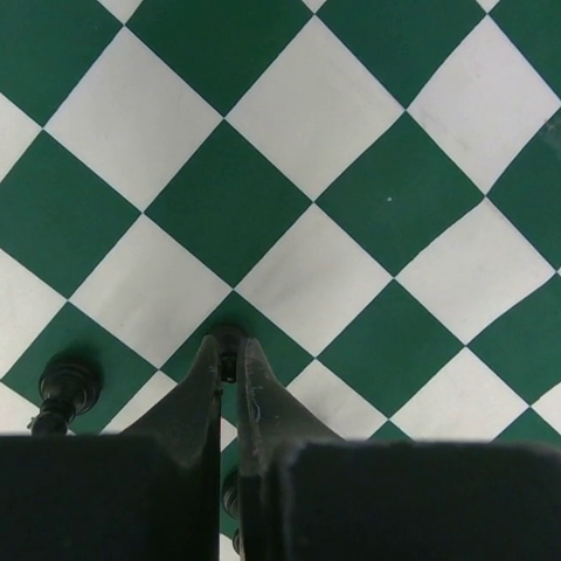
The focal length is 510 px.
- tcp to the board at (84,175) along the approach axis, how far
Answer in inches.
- about 1.6in
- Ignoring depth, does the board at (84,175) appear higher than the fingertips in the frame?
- yes
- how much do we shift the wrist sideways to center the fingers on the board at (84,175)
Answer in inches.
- left 1.7in
